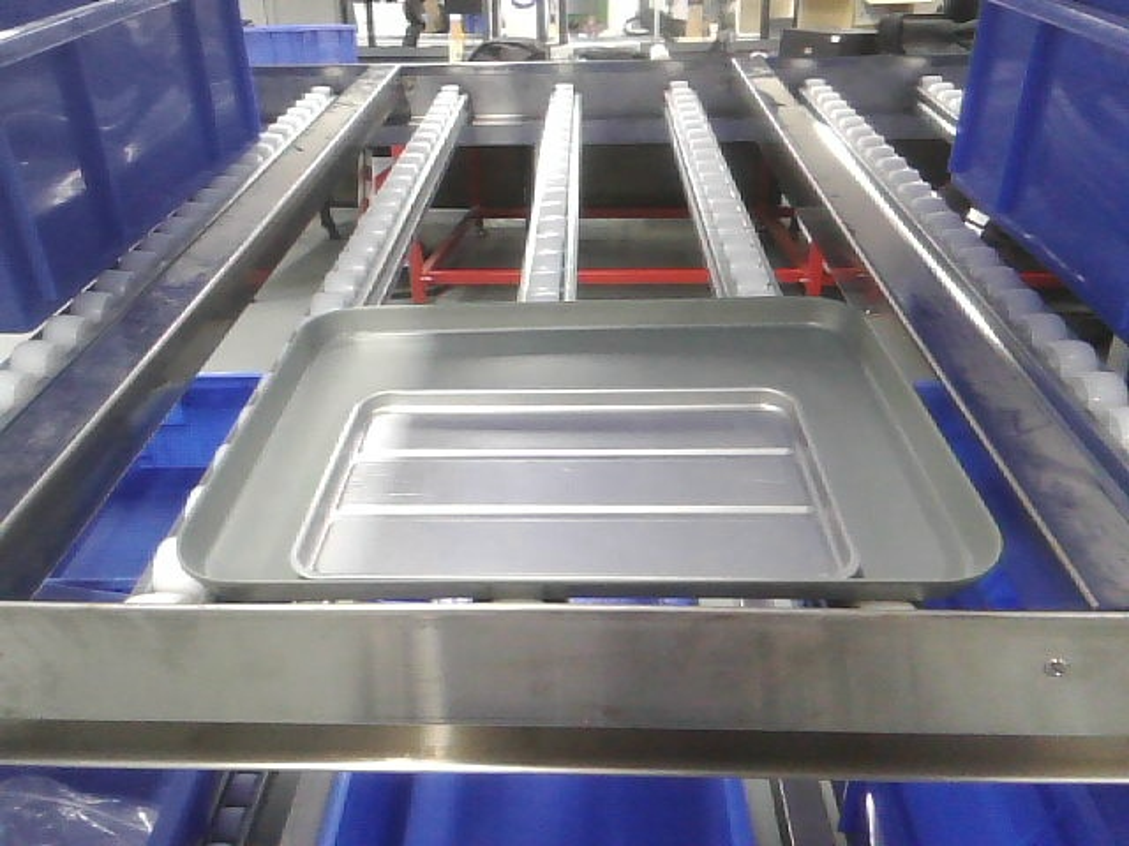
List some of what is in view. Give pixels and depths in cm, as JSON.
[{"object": "silver metal tray", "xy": [447, 448], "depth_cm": 44.0}, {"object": "steel front rack rail", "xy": [732, 691], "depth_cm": 34.3}, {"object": "far left roller track", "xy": [90, 305], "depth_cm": 59.9}, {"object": "far right roller track", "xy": [1078, 360], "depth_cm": 52.2}]
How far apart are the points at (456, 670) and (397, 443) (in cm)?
14.3
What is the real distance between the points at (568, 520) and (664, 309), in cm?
20.4
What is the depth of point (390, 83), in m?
1.14
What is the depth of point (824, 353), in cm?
52.0
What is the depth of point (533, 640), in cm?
32.9
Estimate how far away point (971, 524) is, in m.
0.38
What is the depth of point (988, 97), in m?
0.70
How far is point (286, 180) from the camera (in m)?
0.75
